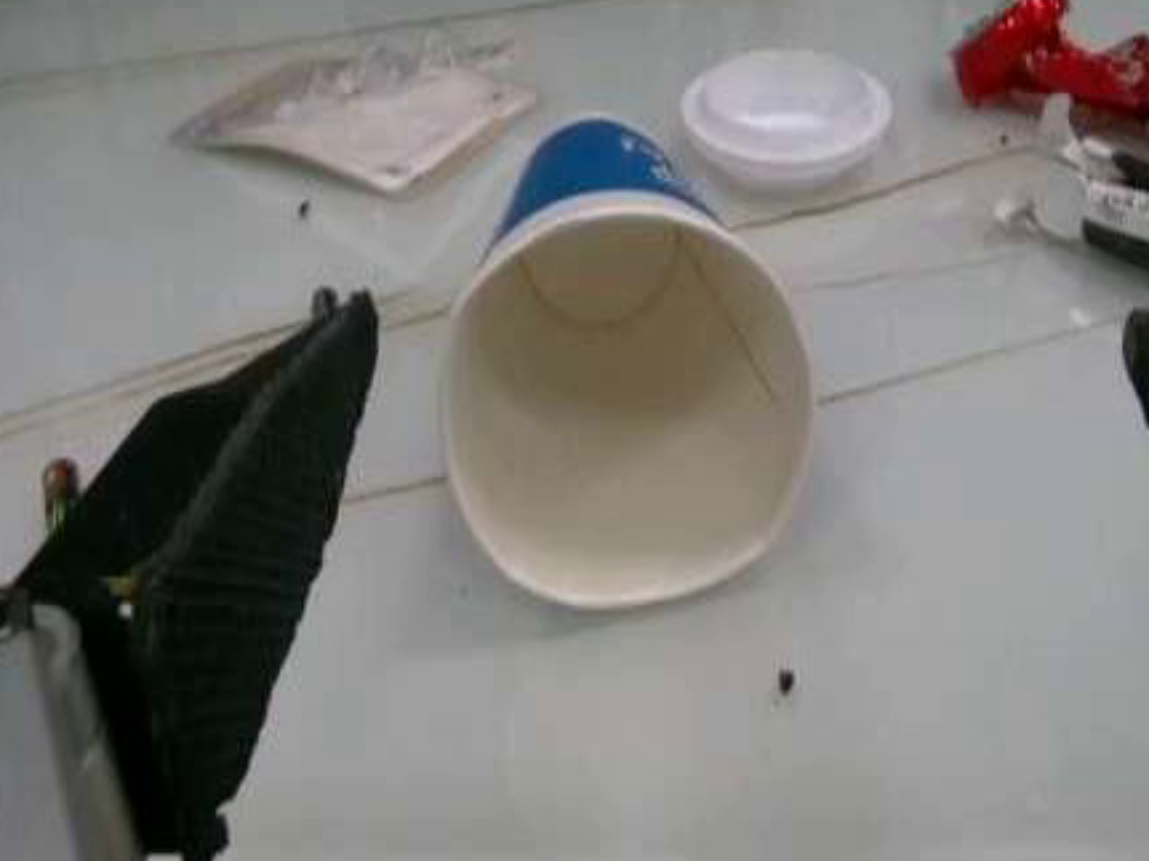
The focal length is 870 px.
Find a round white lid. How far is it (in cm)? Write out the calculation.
Position in the image: (785, 118)
Endpoints: (686, 119), (889, 119)
Apparent span = 889 - 686 = 203 px
True span ≈ 8.5 cm
Distance from the camera = focal length · true span / apparent span = 870 · 8.5 / 203 = 36.4 cm
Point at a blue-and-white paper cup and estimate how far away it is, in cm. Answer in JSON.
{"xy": [625, 371], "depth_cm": 27.7}
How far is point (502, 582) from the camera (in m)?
0.222
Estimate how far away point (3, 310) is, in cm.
35.3
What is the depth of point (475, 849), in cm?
17.3
